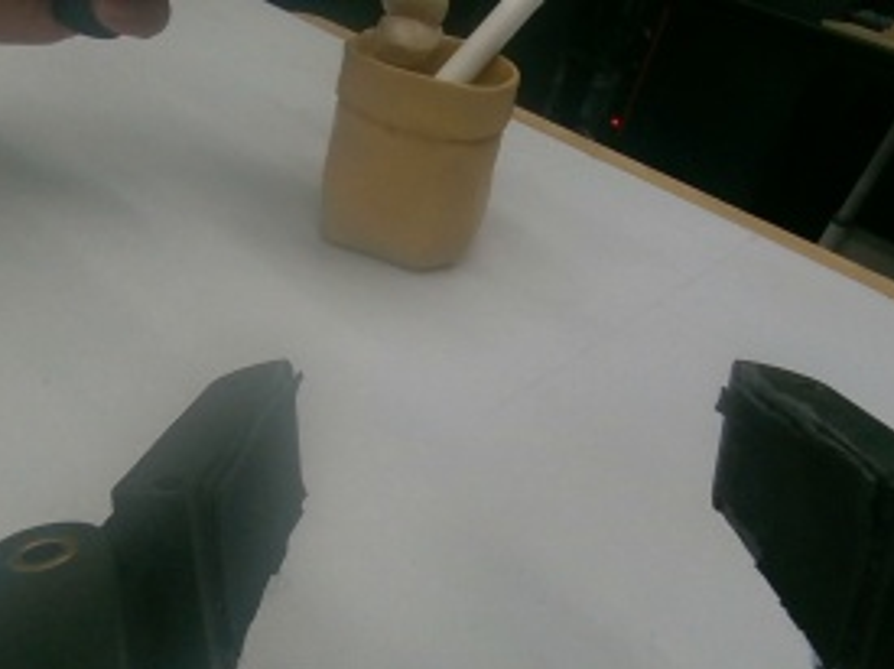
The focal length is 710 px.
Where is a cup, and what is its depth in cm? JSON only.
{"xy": [417, 125], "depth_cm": 25.2}
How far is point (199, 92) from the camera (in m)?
0.400
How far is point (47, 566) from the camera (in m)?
0.064
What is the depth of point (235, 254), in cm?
27.0
